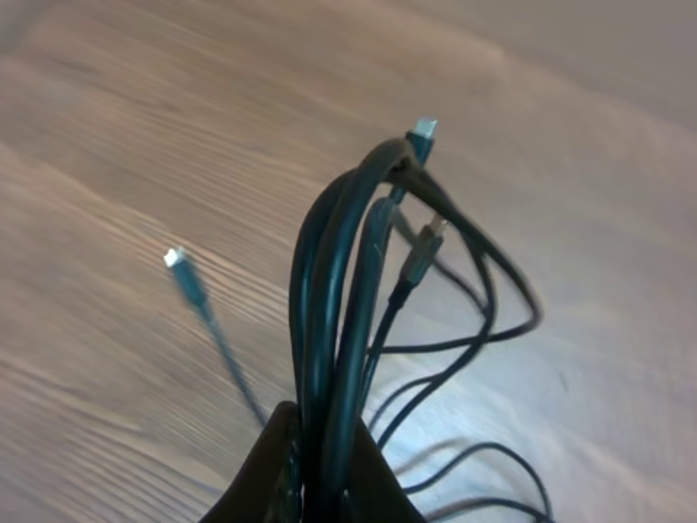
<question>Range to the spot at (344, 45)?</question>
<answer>I'd say 54.6 centimetres.</answer>
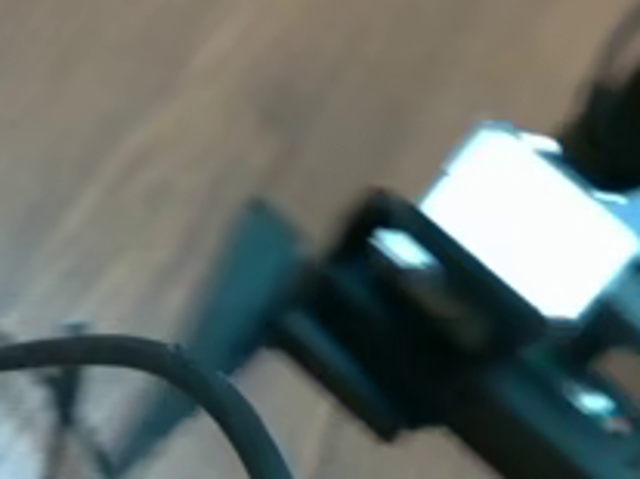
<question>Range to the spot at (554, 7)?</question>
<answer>I'd say 70.3 centimetres.</answer>
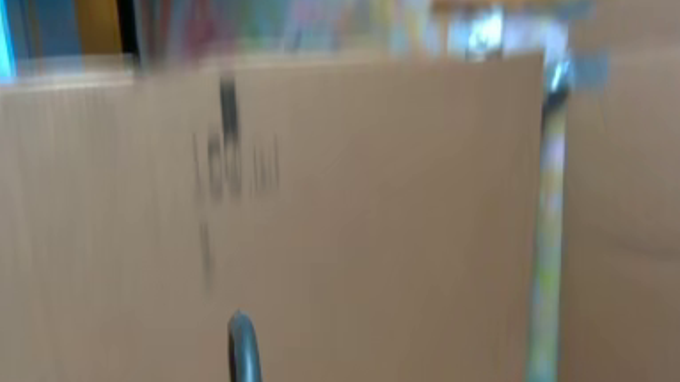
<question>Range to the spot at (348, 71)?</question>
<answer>I'd say 76.2 centimetres.</answer>
